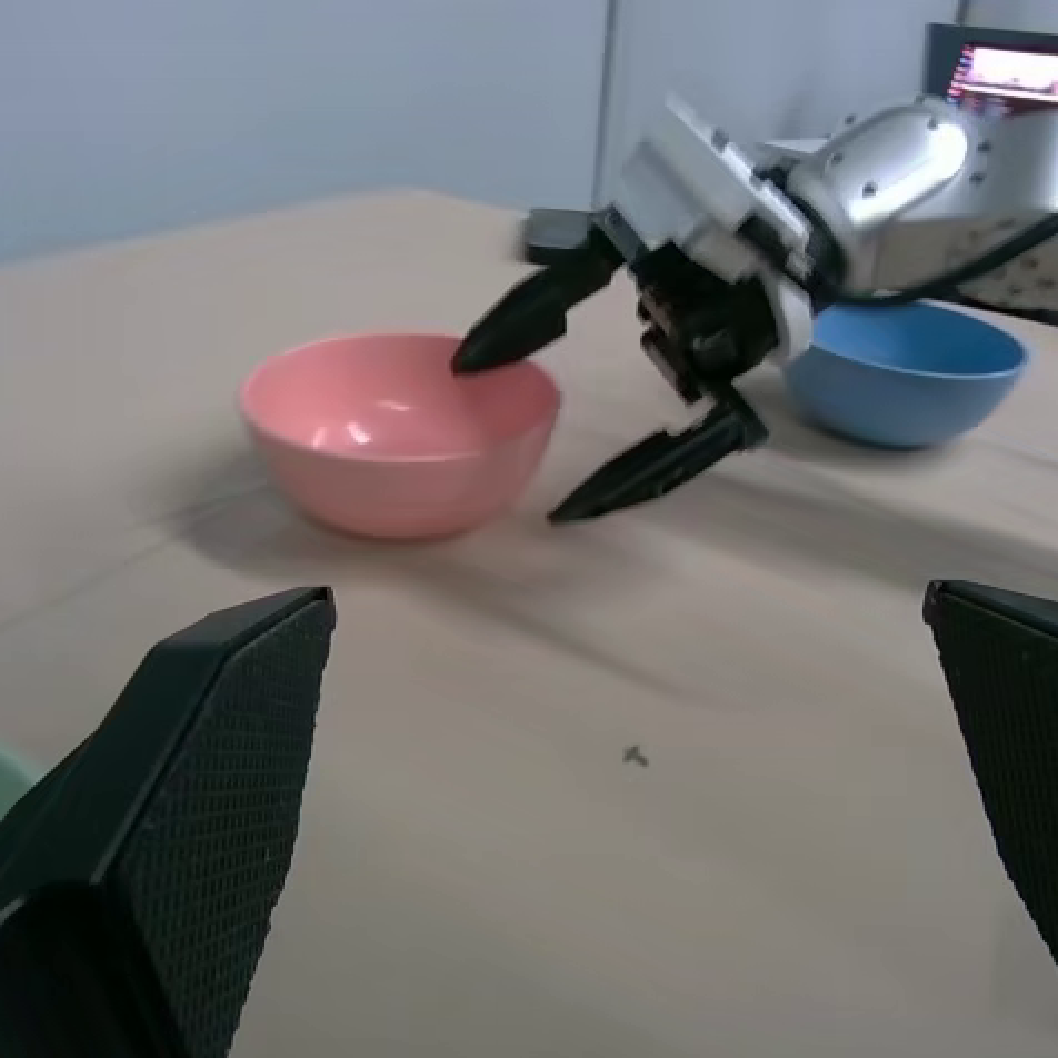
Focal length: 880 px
**Could you tell me the width of the pink bowl near [401, 430]?**
I'd put it at 11.3 cm.

**Camera-to-pink bowl near [401, 430] range?**
The depth is 40.3 cm.

